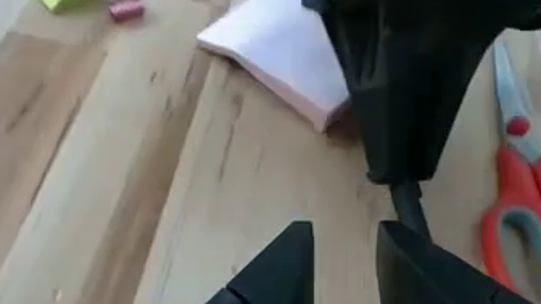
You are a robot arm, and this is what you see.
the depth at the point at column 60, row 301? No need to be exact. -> around 17 cm
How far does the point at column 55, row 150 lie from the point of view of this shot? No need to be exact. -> around 20 cm
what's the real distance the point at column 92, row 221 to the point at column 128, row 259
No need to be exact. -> around 2 cm
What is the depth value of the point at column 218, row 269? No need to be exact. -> around 19 cm
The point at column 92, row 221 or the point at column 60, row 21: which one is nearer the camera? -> the point at column 92, row 221
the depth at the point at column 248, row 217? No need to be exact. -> around 20 cm
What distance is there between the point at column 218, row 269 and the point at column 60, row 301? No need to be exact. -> around 5 cm
